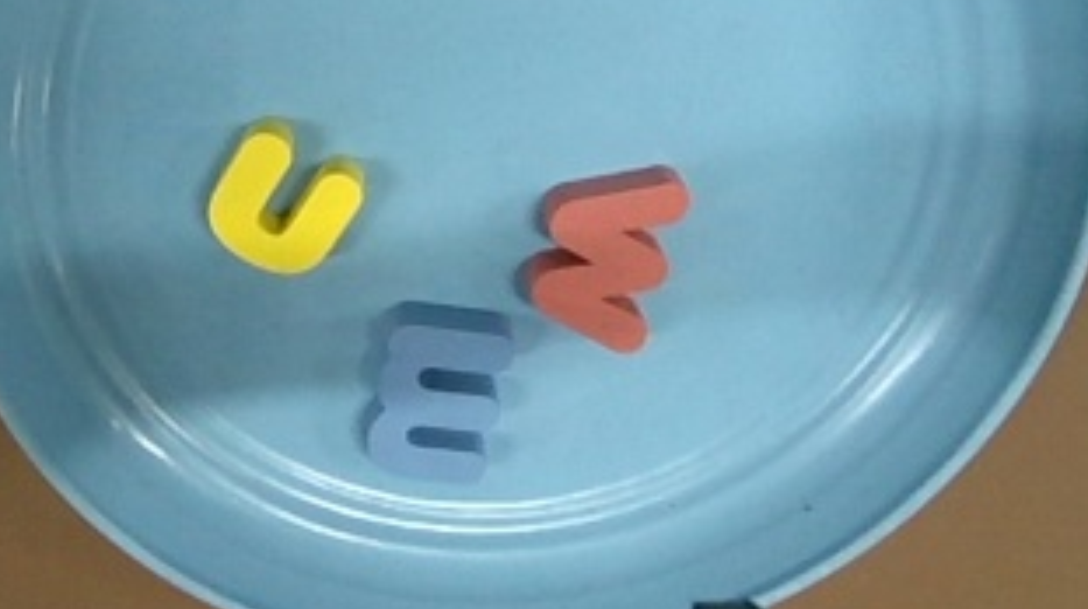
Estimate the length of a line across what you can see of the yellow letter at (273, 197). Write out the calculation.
Real size ≈ 2.3 cm
Edges: (224, 170), (340, 234)
Size in the image = √((340 − 224)² + (234 − 170)²) = 132 px
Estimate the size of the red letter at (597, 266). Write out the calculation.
Real size ≈ 3.1 cm
Edges: (577, 331), (627, 171)
Size in the image = √((627 − 577)² + (331 − 171)²) = 168 px
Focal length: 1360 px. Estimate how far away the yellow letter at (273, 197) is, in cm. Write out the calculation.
Distance from the camera = focal length × real size / size in the image = 1360 × 2.3 / 132 = 23.7 cm
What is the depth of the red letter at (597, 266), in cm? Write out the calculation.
Distance from the camera = focal length × real size / size in the image = 1360 × 3.1 / 168 = 25.1 cm
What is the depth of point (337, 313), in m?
0.26
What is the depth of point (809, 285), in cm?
25.5
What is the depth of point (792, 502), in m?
0.26
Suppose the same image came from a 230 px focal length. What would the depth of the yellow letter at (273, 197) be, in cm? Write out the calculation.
Distance from the camera = focal length × real size / size in the image = 230 × 2.3 / 132 = 4.0 cm
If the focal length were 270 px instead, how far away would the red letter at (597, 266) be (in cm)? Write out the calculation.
Distance from the camera = focal length × real size / size in the image = 270 × 3.1 / 168 = 5.0 cm
